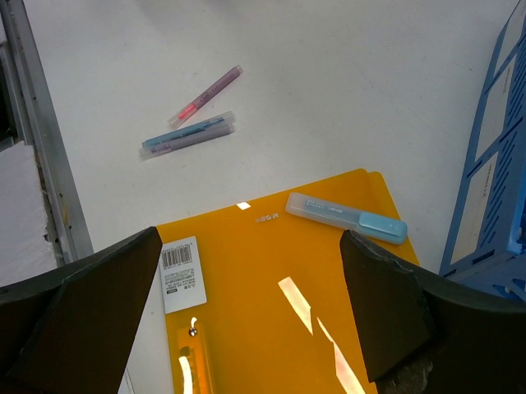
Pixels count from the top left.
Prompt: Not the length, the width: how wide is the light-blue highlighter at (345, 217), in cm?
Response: 2.2 cm.

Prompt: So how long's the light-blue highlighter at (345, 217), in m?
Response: 0.118 m.

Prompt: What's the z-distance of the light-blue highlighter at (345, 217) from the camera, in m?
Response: 0.313 m.

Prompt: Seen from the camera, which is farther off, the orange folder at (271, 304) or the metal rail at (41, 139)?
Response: The metal rail.

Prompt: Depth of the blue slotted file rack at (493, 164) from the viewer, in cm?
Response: 24.7 cm.

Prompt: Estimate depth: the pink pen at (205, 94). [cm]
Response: 41.7 cm.

